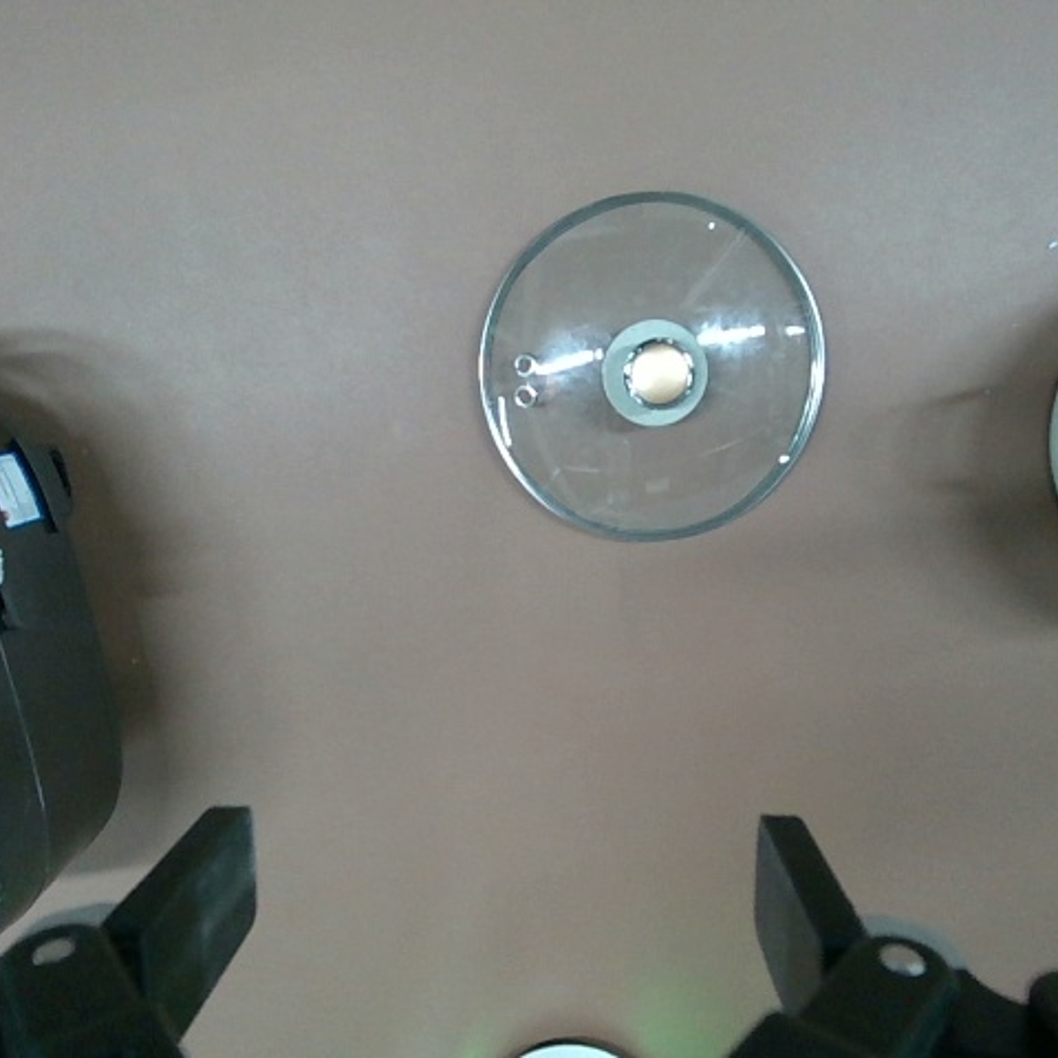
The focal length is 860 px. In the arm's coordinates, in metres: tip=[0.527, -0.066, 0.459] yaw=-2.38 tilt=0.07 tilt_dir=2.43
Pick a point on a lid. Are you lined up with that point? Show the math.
Lid: pixel (653, 342)
Spot straight below the gripper: (541, 521)
Gap right in the image: about 0.078 m
Gap up in the image: about 0.123 m
Image right, in the arm's axes = (cos(yaw), sin(yaw)) = (cos(-2.38), sin(-2.38)) = (-0.724, -0.690)
Image up, in the arm's axes = (-sin(yaw), cos(yaw)) = (0.690, -0.724)
Move = gap right * image right + gap up * image up = 0.078 * (-0.724, -0.690) + 0.123 * (0.690, -0.724) = (0.028, -0.143) m
Target = tip + move = (0.527, -0.066) + (0.028, -0.143) = (0.555, -0.209) m
Length of the move = sqrt(0.028^2 + (-0.143)^2) = 0.146 m
Lined up (within 0.02 m)? 0.146 >= 0.02, so no
